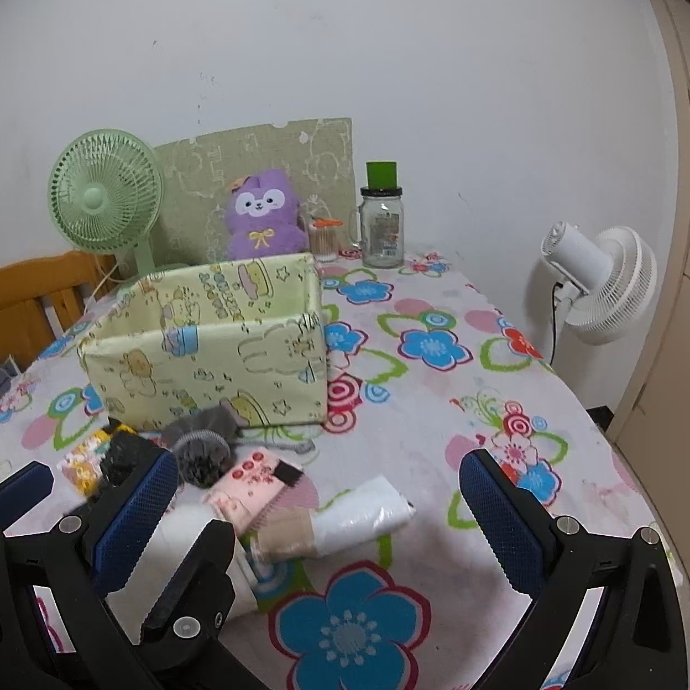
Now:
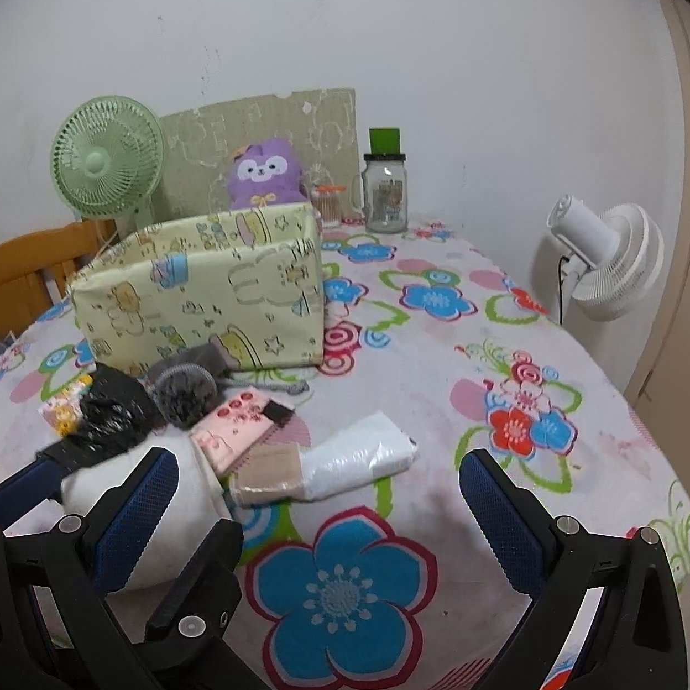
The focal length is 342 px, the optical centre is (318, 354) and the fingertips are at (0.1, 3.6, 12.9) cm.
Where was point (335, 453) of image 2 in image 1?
[342, 517]
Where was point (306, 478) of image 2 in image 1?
[317, 540]
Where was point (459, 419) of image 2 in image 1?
[452, 476]
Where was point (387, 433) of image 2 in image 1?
[388, 497]
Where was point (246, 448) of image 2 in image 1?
[262, 508]
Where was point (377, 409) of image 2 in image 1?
[378, 472]
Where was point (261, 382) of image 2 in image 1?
[270, 441]
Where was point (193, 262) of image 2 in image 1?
[203, 335]
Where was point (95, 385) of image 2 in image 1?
[114, 448]
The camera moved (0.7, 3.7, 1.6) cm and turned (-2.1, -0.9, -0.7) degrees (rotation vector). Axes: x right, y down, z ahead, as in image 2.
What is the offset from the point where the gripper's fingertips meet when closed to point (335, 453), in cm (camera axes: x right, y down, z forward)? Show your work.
In image 1: (342, 517)
Lens distortion: too large to triangulate
Depth: about 16.6 cm
Right of the camera = (x - centre x) * depth / focal length = (335 - 318) * 16.6 / 342 = 0.8 cm
Down from the camera = (y - centre y) * depth / focal length = (453 - 354) * 16.6 / 342 = 4.8 cm
Offset = (right, down, depth) - fingertips = (0.8, 4.8, 16.6) - (0.1, 3.6, 12.9) = (0.7, 1.2, 3.7) cm
Between the fingers? no
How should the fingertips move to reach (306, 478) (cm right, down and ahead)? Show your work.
In image 1: (317, 540)
Lens distortion: too large to triangulate
Depth: about 15.8 cm
Right of the camera: about -0.6 cm
Down from the camera: about 6.0 cm
Offset = (right, down, depth) - fingertips = (-0.6, 6.0, 15.8) - (0.1, 3.6, 12.9) = (-0.7, 2.4, 2.9) cm
Between the fingers? no
